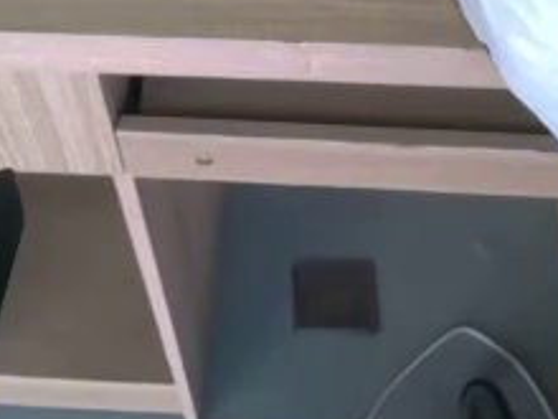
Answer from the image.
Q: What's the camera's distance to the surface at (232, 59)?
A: Approximately 0.437 m
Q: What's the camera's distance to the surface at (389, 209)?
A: Approximately 1.138 m
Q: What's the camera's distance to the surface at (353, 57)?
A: Approximately 0.432 m
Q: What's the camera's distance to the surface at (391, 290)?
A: Approximately 1.073 m
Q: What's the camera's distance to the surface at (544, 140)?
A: Approximately 0.519 m
